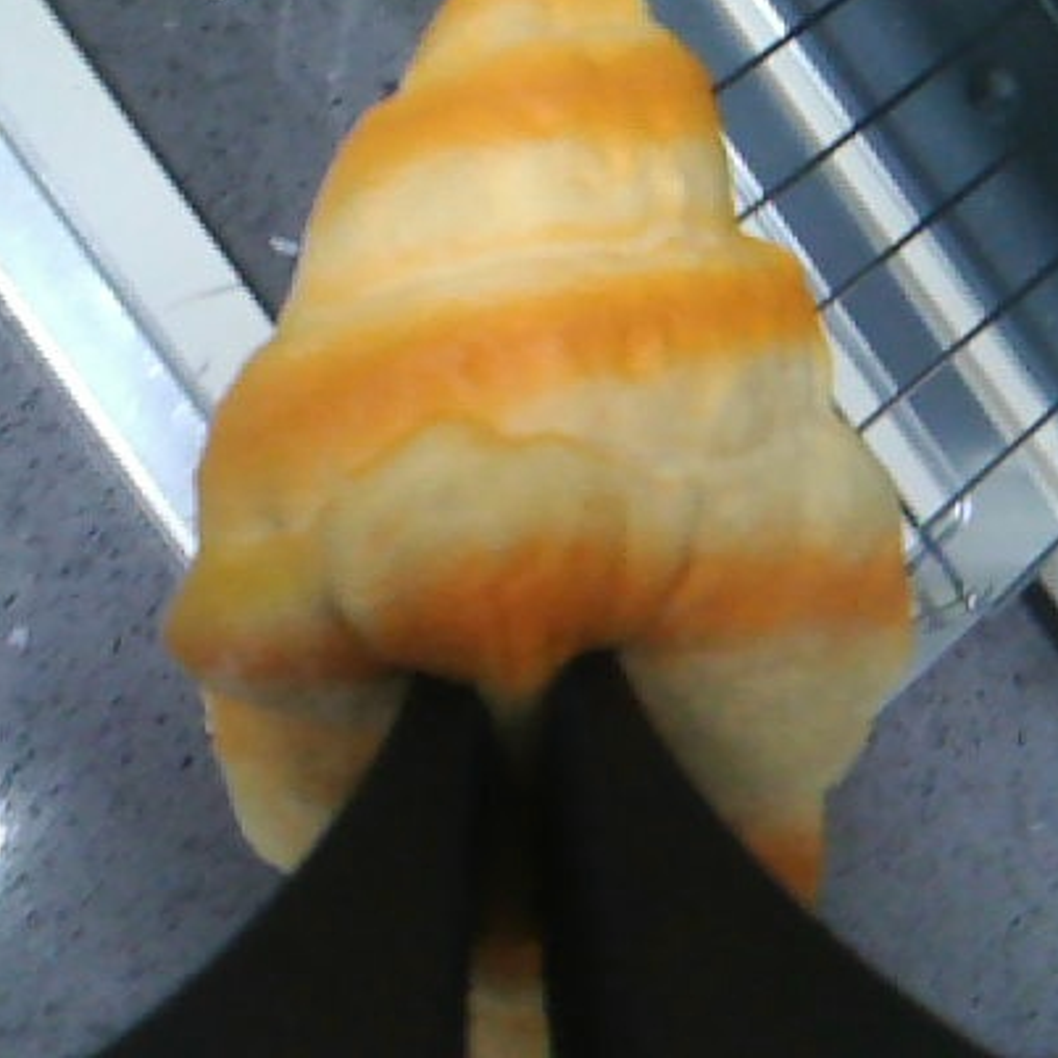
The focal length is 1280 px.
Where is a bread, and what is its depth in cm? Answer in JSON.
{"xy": [530, 432], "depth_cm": 11.0}
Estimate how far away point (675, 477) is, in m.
0.113
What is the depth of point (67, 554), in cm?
27.6
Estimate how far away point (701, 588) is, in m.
0.114
